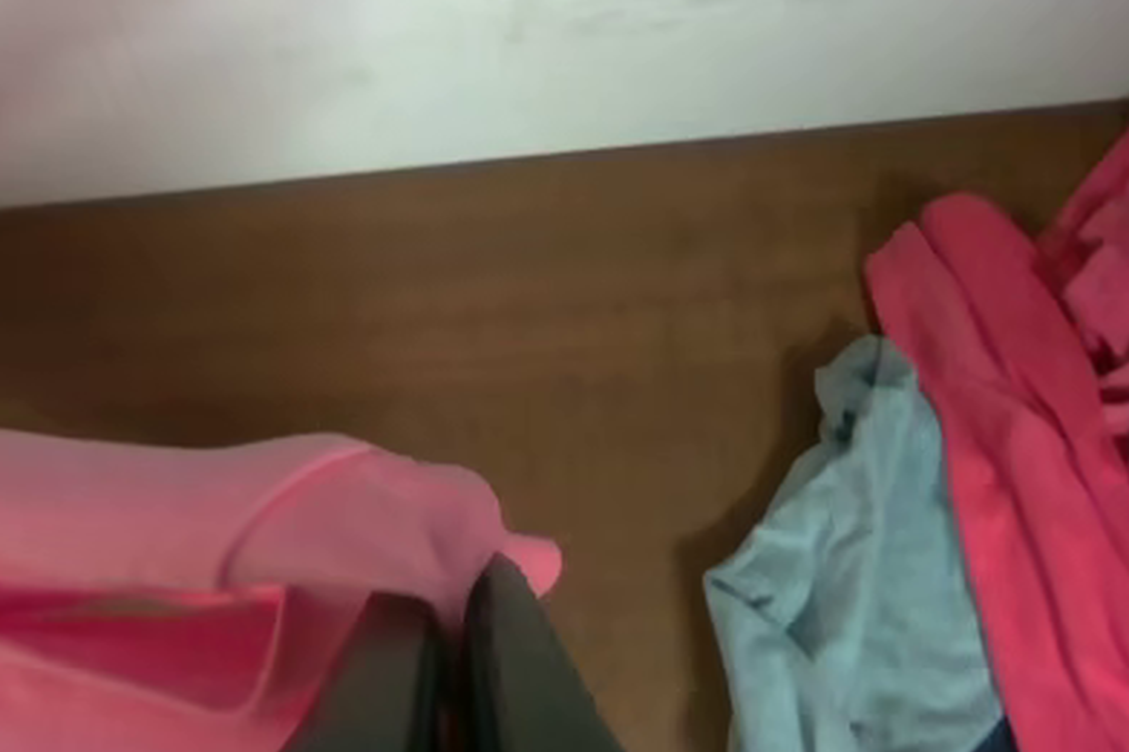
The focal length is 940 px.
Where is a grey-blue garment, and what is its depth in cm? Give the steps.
Location: (839, 594)
Endpoints: (706, 587), (959, 551)
Size in pixels = √((959 - 706)² + (587 - 551)²) = 256 px
Real size ≈ 13.0 cm
Depth = focal length × real size / size in pixels = 940 × 13.0 / 256 = 47.7 cm
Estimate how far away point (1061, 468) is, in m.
0.435
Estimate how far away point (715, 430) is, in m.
0.512
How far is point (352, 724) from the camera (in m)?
0.061
